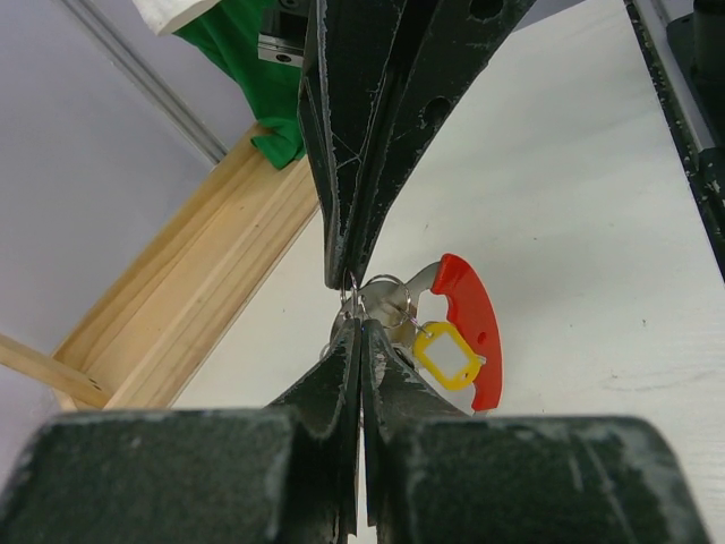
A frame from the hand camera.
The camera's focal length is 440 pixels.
The yellow-tagged key: how wide? Measure in m. Answer: 0.021
How far off is the yellow-tagged key from whoever took this picture? Measure in m. Answer: 0.196
